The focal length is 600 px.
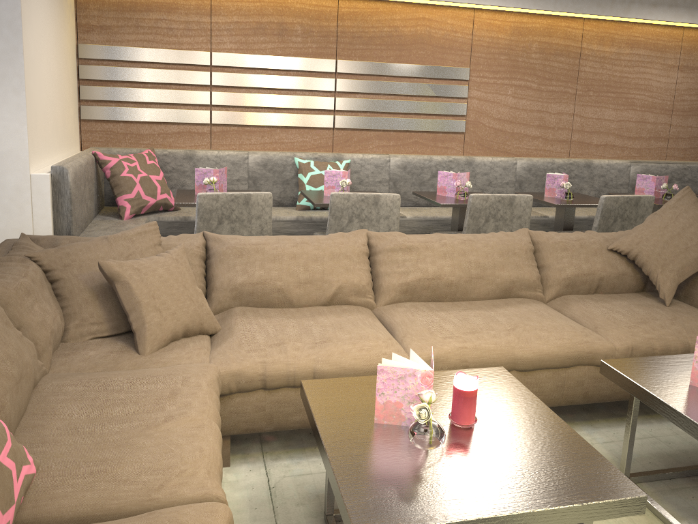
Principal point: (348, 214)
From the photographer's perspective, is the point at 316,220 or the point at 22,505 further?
the point at 316,220

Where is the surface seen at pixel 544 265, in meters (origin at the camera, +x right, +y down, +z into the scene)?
(0.90, 0.23, 2.76)

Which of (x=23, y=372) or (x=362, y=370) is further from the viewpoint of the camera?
(x=362, y=370)

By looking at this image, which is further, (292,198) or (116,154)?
(292,198)

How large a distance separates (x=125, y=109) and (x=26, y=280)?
252 centimetres

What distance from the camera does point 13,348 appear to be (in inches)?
60.9

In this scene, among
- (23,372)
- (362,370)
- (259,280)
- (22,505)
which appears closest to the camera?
(22,505)

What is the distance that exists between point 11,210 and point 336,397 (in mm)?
2118

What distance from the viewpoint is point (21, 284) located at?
1.84 meters

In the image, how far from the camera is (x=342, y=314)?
239cm

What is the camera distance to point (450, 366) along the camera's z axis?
2.10 meters

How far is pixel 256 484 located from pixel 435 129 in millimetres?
3328

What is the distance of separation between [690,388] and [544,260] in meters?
0.99

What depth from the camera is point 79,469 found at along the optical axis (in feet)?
4.36

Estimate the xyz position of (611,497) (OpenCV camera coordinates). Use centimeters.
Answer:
(56, 61, 130)

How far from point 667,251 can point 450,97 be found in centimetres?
240

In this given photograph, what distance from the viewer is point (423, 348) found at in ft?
6.90

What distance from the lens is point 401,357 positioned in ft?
5.23

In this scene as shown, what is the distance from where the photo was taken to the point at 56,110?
11.5 feet

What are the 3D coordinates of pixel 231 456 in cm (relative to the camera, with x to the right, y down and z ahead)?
(-41, 84, 209)

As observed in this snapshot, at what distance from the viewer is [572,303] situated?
2.64 m

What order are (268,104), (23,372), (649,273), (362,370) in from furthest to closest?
(268,104)
(649,273)
(362,370)
(23,372)

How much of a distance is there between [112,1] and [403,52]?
208 centimetres
